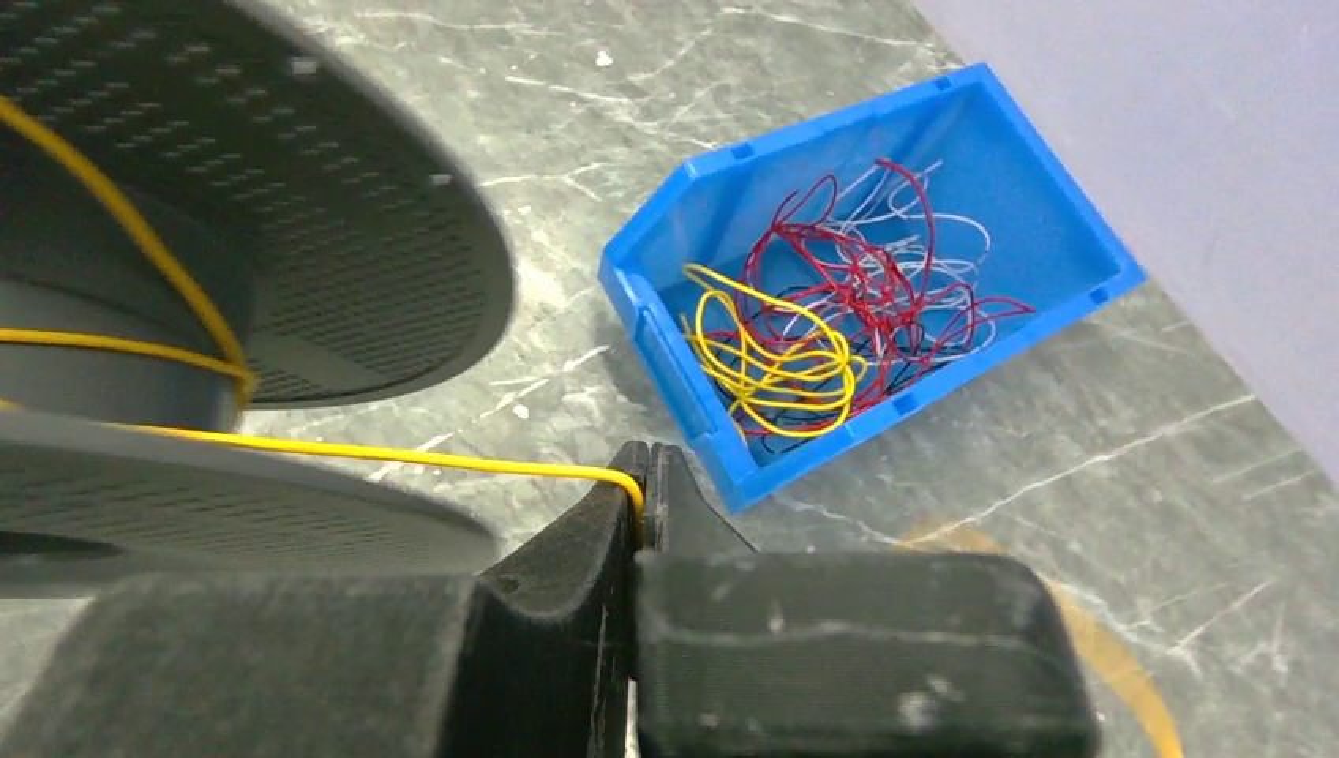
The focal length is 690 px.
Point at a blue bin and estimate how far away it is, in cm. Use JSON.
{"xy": [951, 119], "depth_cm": 40.2}
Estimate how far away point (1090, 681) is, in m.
0.390
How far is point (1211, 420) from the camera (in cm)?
47.5
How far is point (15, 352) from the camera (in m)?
0.112
